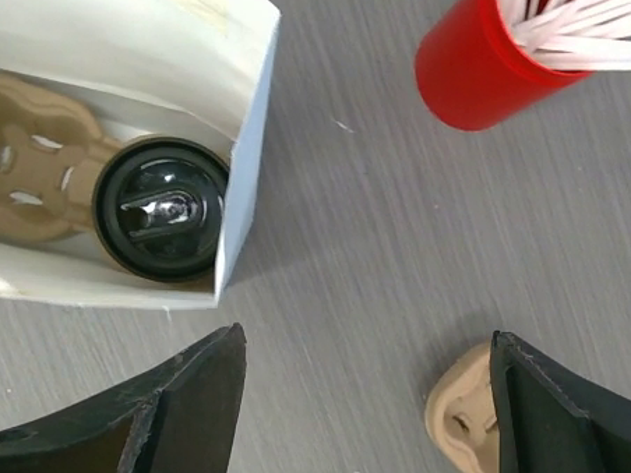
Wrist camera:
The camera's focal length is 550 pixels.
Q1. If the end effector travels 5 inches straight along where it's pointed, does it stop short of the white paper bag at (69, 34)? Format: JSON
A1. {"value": true}

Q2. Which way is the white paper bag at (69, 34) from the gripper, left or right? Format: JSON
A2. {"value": "left"}

